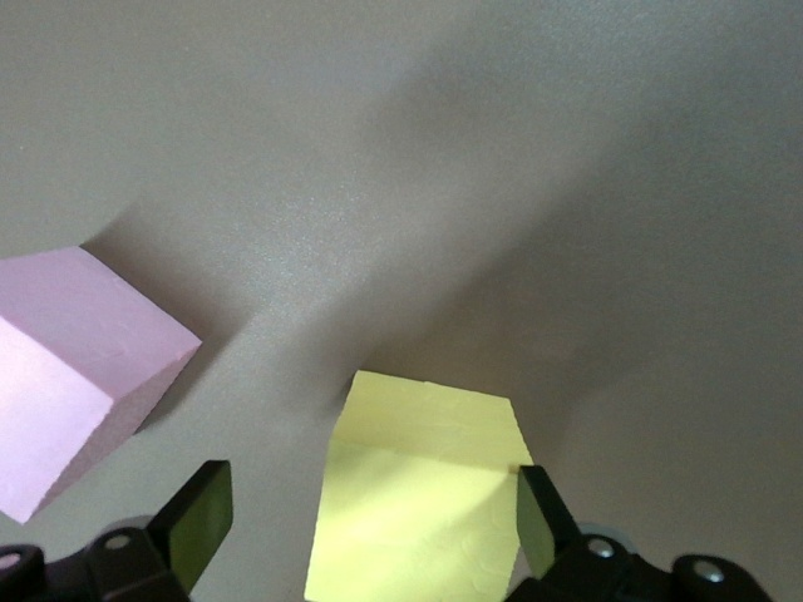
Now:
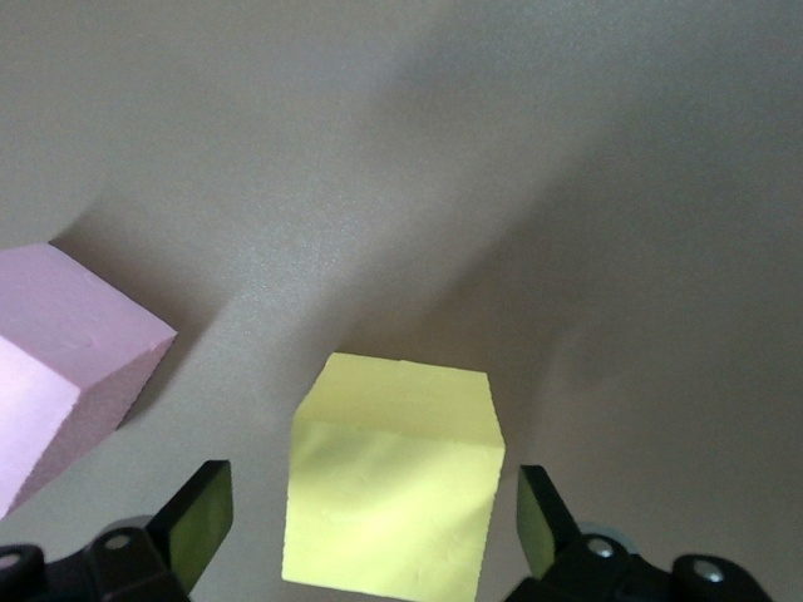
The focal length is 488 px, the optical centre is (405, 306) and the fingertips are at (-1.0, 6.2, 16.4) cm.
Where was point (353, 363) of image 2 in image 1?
[379, 382]
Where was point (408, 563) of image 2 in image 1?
[433, 588]
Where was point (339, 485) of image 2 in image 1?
[371, 509]
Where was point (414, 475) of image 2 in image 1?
[445, 501]
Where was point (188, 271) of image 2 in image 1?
[217, 282]
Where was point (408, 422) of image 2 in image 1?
[439, 447]
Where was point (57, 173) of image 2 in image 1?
[92, 178]
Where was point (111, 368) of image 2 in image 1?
[141, 378]
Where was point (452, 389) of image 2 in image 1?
[478, 414]
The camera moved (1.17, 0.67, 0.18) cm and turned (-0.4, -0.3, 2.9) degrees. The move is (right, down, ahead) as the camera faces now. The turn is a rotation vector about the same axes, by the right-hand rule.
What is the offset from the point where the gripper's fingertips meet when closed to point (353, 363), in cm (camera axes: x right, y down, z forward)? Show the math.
Same point in image 1: (379, 382)
Lens distortion: small
With the camera's turn undone = (379, 382) rotated by (0.4, 0.3, -2.9) degrees = (385, 380)
Parallax in x = 385 − 353 = 32 px
Pixels from centre = 385 − 405 = -20 px
Depth = (focal length × move right − pixels from centre × move ahead) ÷ parallax = (488 × 1.17 − (-20) × 0.18) ÷ 32 = (570.96 − (-3.6)) ÷ 32 = 574.56 ÷ 32 = 18.0 cm
Right of the camera = (x − centre x) × depth ÷ focal length = (353 − 405) × 18.0 ÷ 488 = -1.9 cm
Down from the camera = (y − centre y) × depth ÷ focal length = (363 − 306) × 18.0 ÷ 488 = 2.1 cm
From the fingertips = (right, down, depth) − fingertips = (-1.9, 2.1, 18.0) − (-1.0, 6.2, 16.4) = (-0.9, -4.1, 1.6) cm
Would closing now pinch that exact spot? no
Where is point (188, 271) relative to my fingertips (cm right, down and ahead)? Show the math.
Same point in image 1: (217, 282)
Lens distortion: small
With the camera's turn undone = (217, 282) rotated by (0.4, 0.3, -2.9) degrees = (219, 288)
Parallax in x = 219 − 188 = 31 px
Pixels from centre = 219 − 405 = -186 px
Depth = (focal length × move right − pixels from centre × move ahead) ÷ parallax = (488 × 1.17 − (-186) × 0.18) ÷ 31 = (570.96 − (-33.48)) ÷ 31 = 604.44 ÷ 31 = 19.5 cm
Right of the camera = (x − centre x) × depth ÷ focal length = (188 − 405) × 19.5 ÷ 488 = -8.7 cm
Down from the camera = (y − centre y) × depth ÷ focal length = (271 − 306) × 19.5 ÷ 488 = -1.4 cm
From the fingertips = (right, down, depth) − fingertips = (-8.7, -1.4, 19.5) − (-1.0, 6.2, 16.4) = (-7.7, -7.6, 3.1) cm
Would closing now pinch that exact spot? no
